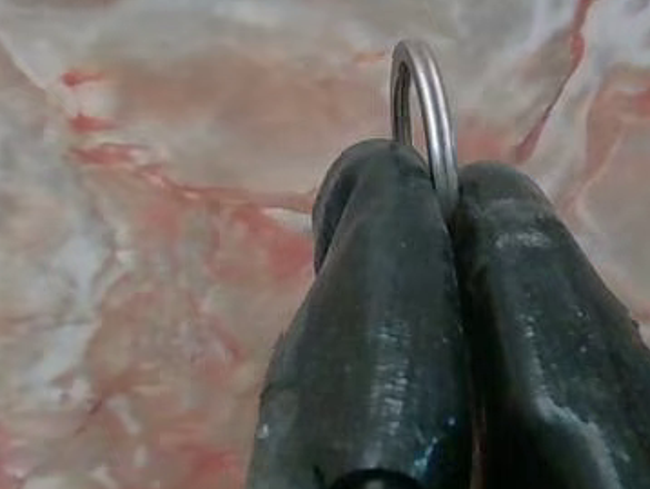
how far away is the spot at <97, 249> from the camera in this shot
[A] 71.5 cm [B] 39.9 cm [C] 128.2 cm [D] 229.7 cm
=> [B] 39.9 cm
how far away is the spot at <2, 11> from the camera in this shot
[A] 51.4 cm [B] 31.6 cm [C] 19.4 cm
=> [B] 31.6 cm
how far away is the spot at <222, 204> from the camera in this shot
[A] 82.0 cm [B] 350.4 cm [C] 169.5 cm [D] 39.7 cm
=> [D] 39.7 cm
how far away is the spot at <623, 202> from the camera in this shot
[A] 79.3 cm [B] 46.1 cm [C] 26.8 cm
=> [B] 46.1 cm
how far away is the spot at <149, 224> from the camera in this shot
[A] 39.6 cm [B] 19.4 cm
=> [A] 39.6 cm
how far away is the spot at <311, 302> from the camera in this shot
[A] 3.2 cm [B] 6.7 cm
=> [B] 6.7 cm
